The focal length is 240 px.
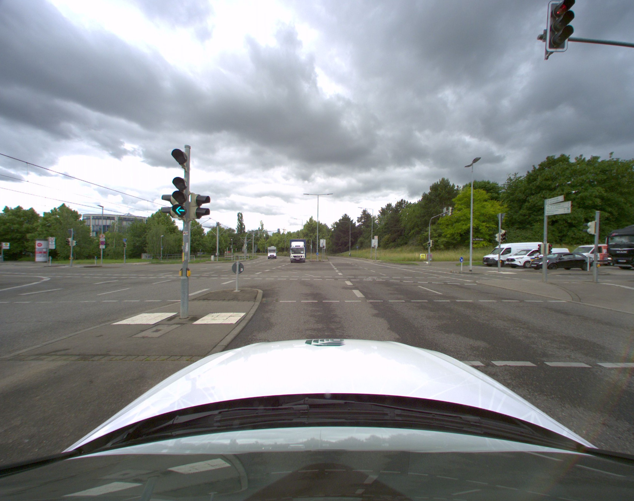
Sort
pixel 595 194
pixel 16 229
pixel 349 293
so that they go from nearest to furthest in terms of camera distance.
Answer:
pixel 349 293 → pixel 595 194 → pixel 16 229

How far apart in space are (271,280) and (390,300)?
721cm

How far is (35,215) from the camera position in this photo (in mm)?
53424

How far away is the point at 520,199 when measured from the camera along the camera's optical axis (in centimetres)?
4718

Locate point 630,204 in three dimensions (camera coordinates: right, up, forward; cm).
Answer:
(5193, 741, 3985)

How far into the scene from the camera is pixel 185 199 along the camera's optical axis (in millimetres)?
5224

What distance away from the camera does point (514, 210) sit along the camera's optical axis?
4473cm

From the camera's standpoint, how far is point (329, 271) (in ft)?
64.4

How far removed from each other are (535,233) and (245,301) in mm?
51037

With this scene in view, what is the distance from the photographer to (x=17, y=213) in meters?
50.8

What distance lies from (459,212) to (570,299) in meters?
41.1

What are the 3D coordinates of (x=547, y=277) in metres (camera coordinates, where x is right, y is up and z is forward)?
(12.82, -1.60, 13.49)

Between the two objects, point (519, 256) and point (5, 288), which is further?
point (519, 256)

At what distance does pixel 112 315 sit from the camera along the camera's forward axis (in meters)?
5.70

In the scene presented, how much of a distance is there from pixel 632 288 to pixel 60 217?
67.5 m

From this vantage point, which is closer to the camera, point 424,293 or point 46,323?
point 46,323

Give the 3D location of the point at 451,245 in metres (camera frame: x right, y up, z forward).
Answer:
(24.82, 0.58, 45.40)

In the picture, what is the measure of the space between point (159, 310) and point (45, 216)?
68.7m

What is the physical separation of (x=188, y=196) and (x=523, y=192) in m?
59.1

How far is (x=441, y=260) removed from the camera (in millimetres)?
34088

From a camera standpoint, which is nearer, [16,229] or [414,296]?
[414,296]

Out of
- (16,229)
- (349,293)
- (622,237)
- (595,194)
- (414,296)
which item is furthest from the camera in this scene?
(16,229)

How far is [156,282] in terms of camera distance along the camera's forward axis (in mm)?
12644
